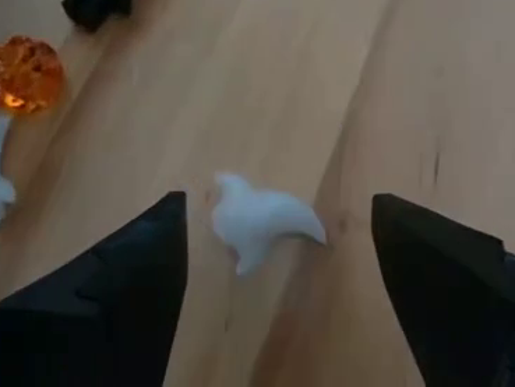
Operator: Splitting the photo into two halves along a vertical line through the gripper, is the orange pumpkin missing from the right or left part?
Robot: Right.
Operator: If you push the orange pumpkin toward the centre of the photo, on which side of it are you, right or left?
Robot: Left.
